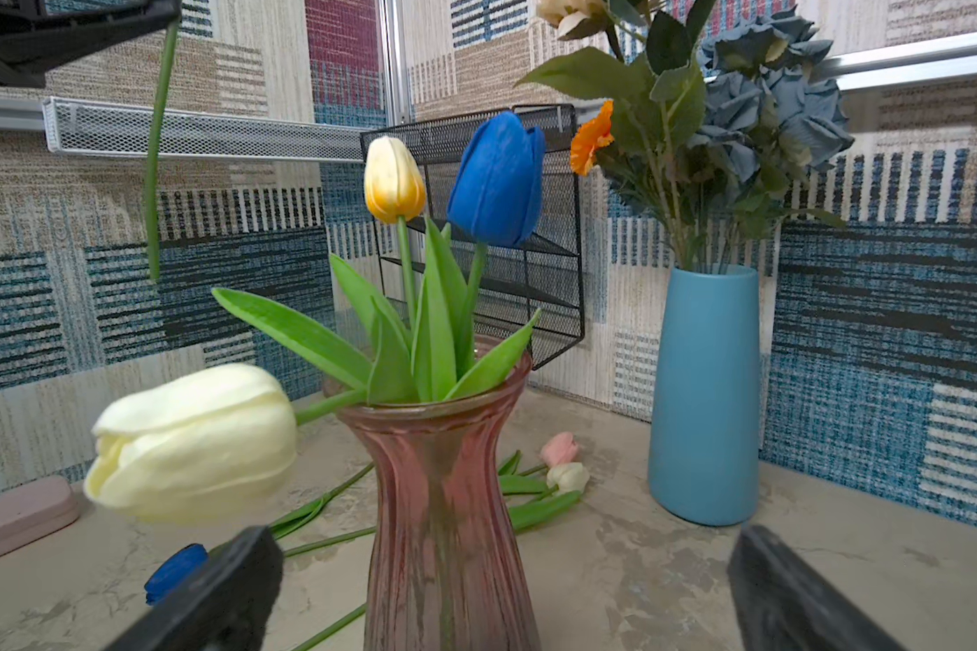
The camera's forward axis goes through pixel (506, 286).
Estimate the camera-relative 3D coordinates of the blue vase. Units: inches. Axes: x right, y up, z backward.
(6.8, -3.6, -16.1)
